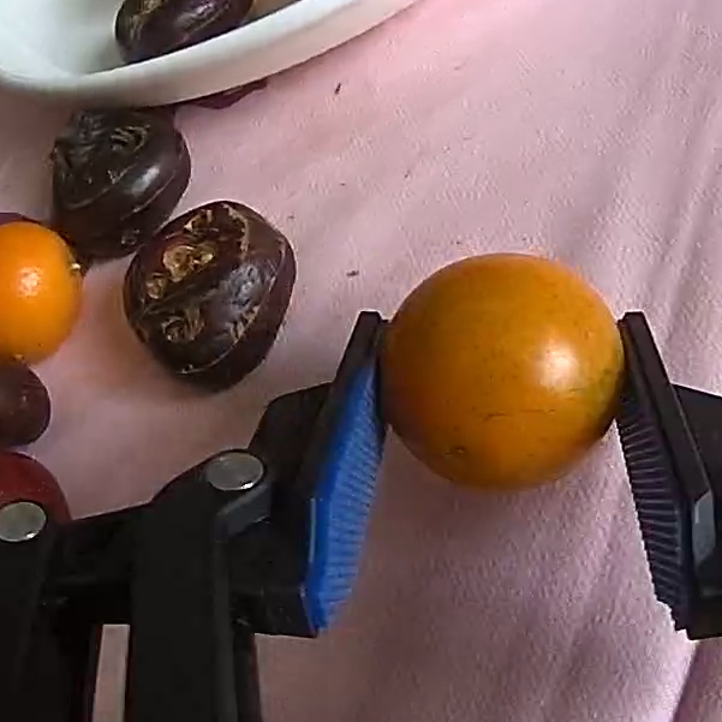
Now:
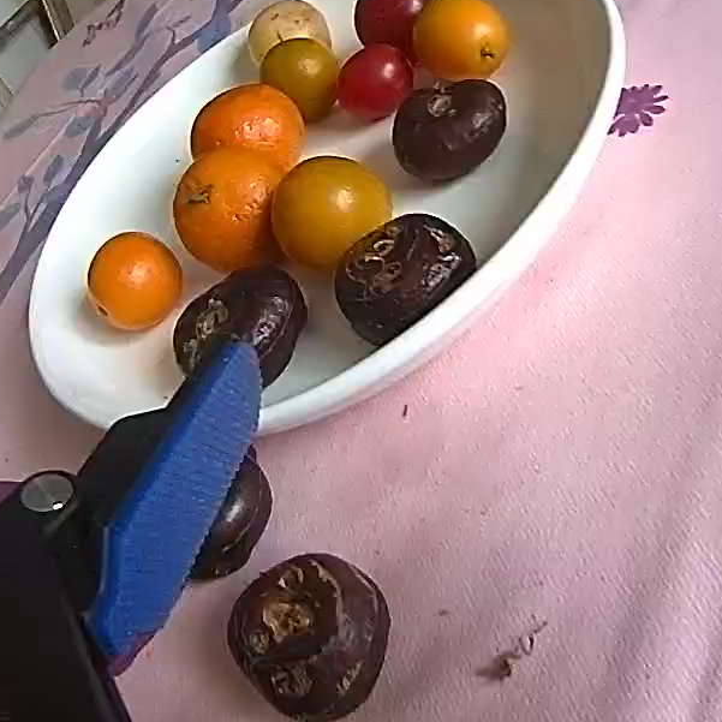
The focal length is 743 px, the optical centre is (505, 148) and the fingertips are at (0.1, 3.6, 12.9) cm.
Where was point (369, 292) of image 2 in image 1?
out of view
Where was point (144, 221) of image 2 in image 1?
out of view
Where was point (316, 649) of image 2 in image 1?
[214, 284]
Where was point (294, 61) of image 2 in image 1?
out of view
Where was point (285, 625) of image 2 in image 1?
[185, 265]
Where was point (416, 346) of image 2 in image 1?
out of view
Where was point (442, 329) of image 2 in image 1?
out of view
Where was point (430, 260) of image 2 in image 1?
out of view
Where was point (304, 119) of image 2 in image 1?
out of view
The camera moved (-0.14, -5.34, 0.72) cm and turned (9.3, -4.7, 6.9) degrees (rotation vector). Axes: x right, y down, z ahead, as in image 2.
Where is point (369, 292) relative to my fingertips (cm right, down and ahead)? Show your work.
Match in image 1: out of view, so can't triangulate
Estimated depth: about 19.5 cm
Right of the camera: about -3.7 cm
Down from the camera: about 3.9 cm
Offset = (right, down, depth) - fingertips = (-3.7, 3.9, 19.5) - (0.1, 3.6, 12.9) = (-3.8, 0.3, 6.6) cm
Between the fingers? no
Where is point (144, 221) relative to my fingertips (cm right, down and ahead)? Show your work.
Match in image 1: out of view, so can't triangulate
Estimated depth: about 31.4 cm
Right of the camera: about -16.7 cm
Down from the camera: about 3.4 cm
Offset = (right, down, depth) - fingertips = (-16.7, 3.4, 31.4) - (0.1, 3.6, 12.9) = (-16.8, -0.2, 18.5) cm
Between the fingers? no
